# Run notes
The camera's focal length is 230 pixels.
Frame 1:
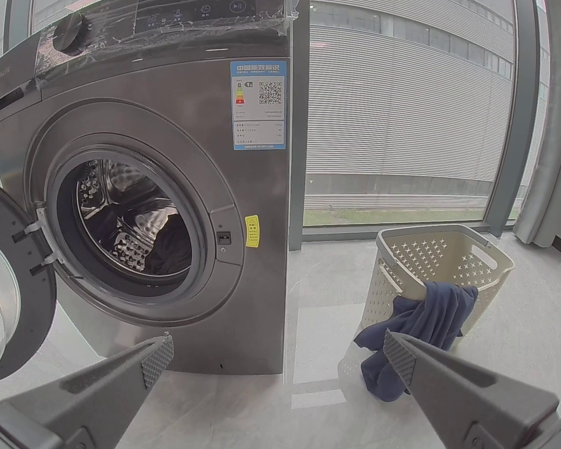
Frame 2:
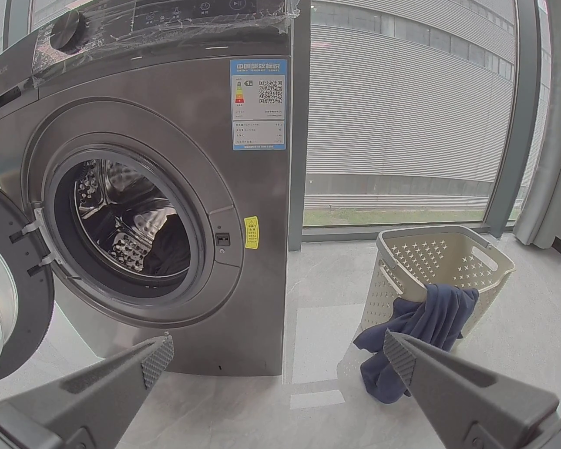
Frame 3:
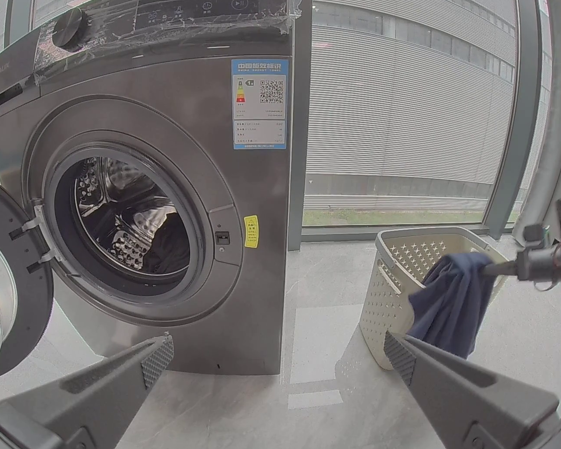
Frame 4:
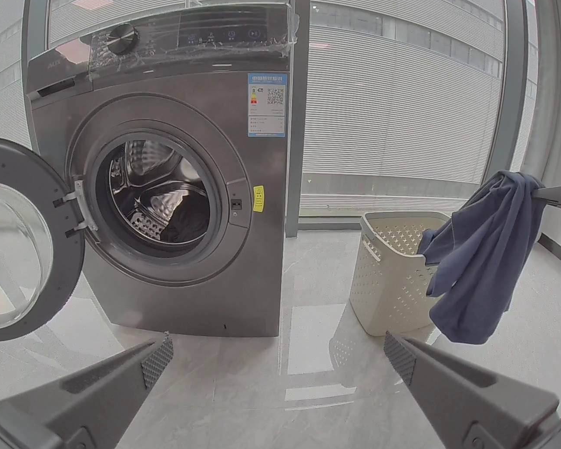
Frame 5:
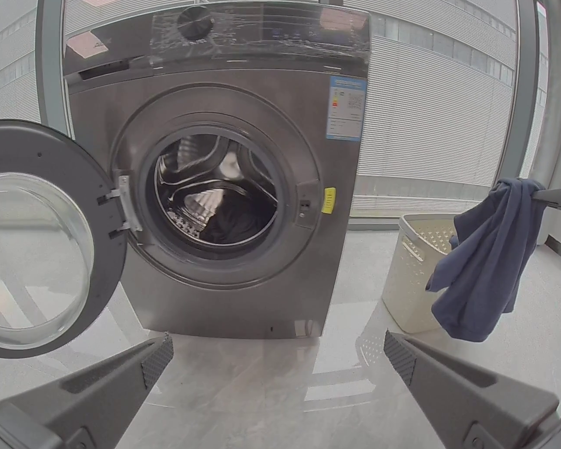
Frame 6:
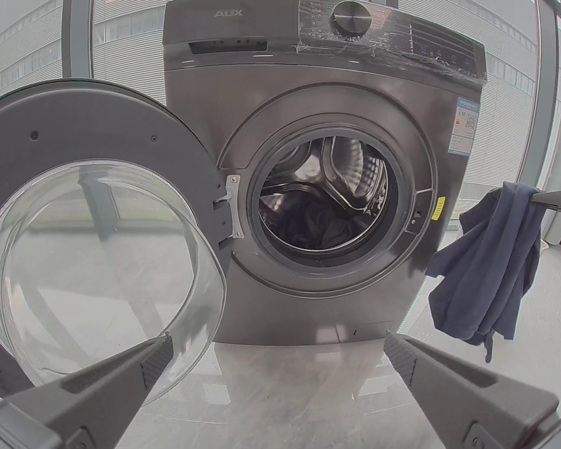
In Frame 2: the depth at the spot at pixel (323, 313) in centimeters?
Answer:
approx. 78.8 centimetres
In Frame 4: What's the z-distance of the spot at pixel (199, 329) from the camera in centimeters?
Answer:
approx. 64.4 centimetres
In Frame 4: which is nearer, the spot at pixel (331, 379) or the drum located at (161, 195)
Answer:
the spot at pixel (331, 379)
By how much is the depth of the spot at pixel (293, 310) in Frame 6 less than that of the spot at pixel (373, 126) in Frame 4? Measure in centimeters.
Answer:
59.2 centimetres
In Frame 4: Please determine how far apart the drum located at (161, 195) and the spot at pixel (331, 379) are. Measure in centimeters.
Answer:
approx. 77.3 centimetres
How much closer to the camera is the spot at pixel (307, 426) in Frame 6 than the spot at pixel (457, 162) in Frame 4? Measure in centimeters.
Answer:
84.5 centimetres
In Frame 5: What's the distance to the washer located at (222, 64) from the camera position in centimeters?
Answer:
approx. 32.0 centimetres
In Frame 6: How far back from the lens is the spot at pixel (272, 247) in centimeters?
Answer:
approx. 47.5 centimetres
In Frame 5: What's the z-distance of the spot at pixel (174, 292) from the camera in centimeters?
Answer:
approx. 55.5 centimetres
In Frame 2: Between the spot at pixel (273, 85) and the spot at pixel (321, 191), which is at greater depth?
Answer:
the spot at pixel (321, 191)
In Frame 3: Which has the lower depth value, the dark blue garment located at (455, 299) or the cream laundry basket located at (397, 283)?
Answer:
the dark blue garment
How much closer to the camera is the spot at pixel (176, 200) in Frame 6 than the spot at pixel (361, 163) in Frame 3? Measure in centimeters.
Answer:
85.1 centimetres
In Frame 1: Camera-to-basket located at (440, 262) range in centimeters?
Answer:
approx. 69.6 centimetres
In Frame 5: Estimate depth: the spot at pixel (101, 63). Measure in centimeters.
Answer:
approx. 28.3 centimetres
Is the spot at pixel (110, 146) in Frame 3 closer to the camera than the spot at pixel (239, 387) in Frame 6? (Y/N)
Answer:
Y
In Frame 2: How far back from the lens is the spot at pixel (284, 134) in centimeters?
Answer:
approx. 27.1 centimetres
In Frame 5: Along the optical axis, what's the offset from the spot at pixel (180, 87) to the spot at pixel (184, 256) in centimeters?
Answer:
approx. 17.2 centimetres
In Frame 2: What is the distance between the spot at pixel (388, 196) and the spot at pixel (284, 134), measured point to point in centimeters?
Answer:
approx. 113.1 centimetres
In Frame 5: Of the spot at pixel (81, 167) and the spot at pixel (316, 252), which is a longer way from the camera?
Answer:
the spot at pixel (316, 252)
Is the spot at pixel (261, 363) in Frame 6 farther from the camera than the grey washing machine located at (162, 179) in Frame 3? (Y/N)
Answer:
Y
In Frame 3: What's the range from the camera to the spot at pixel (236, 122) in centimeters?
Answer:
approx. 26.2 centimetres
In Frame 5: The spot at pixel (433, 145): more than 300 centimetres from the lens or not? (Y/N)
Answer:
N
